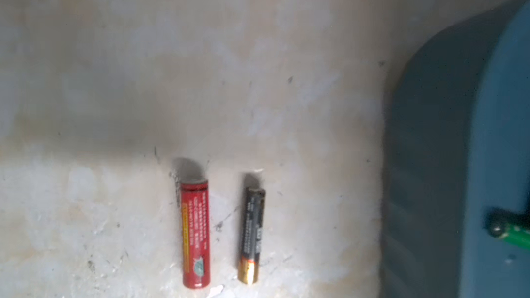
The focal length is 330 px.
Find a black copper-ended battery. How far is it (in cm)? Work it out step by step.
Position in the image: (249, 267)
Edge pixels: (247, 283), (255, 187)
Span in pixels = √((255 - 247)² + (283 - 187)²) = 96 px
Actual span ≈ 4.4 cm
Depth = focal length · actual span / span in pixels = 330 · 4.4 / 96 = 15.1 cm
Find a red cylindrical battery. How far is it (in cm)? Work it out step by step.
Position in the image: (193, 191)
Edge pixels: (193, 183), (197, 288)
Span in pixels = √((197 - 193)² + (288 - 183)²) = 105 px
Actual span ≈ 4.6 cm
Depth = focal length · actual span / span in pixels = 330 · 4.6 / 105 = 14.5 cm
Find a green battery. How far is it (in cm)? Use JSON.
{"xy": [505, 228], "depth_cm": 15.9}
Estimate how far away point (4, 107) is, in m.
0.148
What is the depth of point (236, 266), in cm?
16.6
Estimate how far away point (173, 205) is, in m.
0.159
